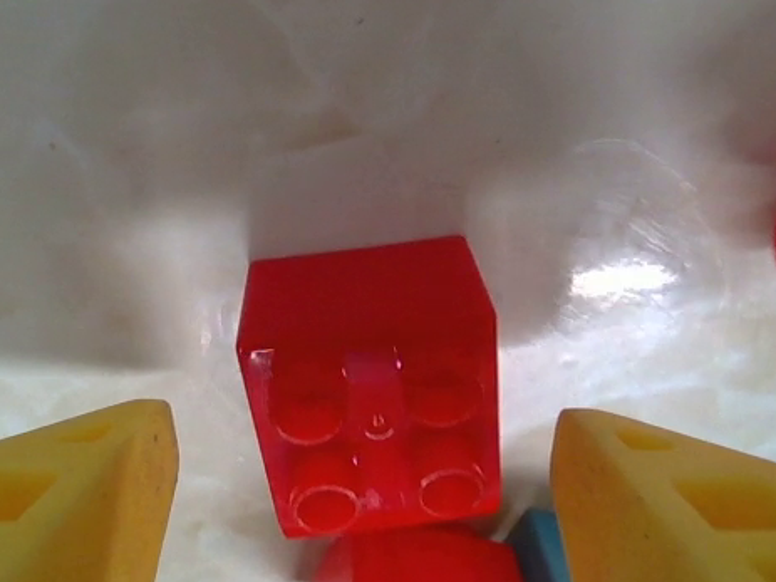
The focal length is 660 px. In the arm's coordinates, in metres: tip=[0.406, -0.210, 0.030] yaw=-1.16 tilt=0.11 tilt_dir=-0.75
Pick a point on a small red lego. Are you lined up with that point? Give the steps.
Small red lego: pixel (426, 559)
Spot straight below the gripper: (366, 437)
Error right in the image: about 0.011 m
Error up in the image: about -0.031 m
Image right, in the arm's axes = (cos(yaw), sin(yaw)) = (cos(-1.16), sin(-1.16)) = (0.399, -0.917)
Image up, in the arm's axes = (-sin(yaw), cos(yaw)) = (0.917, 0.399)
Move = error right * image right + error up * image up = 0.011 * (0.399, -0.917) + (-0.031) * (0.917, 0.399) = (-0.024, -0.022) m
Target = tip + move = (0.406, -0.210) + (-0.024, -0.022) = (0.382, -0.232) m
Length of the move = sqrt((-0.024)^2 + (-0.022)^2) = 0.033 m
Lined up (within 0.02 m)? 0.033 >= 0.02, so no
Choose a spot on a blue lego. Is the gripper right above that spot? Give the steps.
Blue lego: pixel (533, 539)
Spot straight below the gripper: (366, 437)
Error right in the image: about 0.031 m
Error up in the image: about -0.034 m
Image right, in the arm's axes = (cos(yaw), sin(yaw)) = (cos(-1.16), sin(-1.16)) = (0.399, -0.917)
Image up, in the arm's axes = (-sin(yaw), cos(yaw)) = (0.917, 0.399)
Move = error right * image right + error up * image up = 0.031 * (0.399, -0.917) + (-0.034) * (0.917, 0.399) = (-0.019, -0.042) m
Target = tip + move = (0.406, -0.210) + (-0.019, -0.042) = (0.387, -0.252) m
Length of the move = sqrt((-0.019)^2 + (-0.042)^2) = 0.046 m
Lined up (within 0.02 m)? 0.046 >= 0.02, so no
